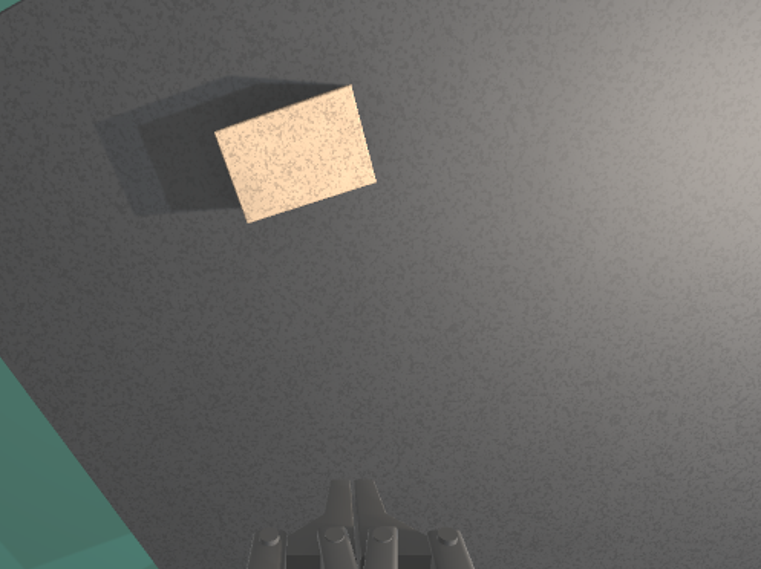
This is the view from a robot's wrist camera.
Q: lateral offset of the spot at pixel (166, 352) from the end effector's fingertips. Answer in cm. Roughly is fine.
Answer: left 15 centimeters
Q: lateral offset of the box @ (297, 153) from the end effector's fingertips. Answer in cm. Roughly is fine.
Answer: left 2 centimeters
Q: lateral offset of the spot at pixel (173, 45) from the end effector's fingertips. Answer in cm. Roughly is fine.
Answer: left 11 centimeters
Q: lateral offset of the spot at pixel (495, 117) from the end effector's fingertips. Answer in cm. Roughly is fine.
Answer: right 13 centimeters
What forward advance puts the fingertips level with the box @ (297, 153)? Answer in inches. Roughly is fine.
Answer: 11 inches
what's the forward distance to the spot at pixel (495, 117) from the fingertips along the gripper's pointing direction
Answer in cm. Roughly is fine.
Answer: 35 centimeters
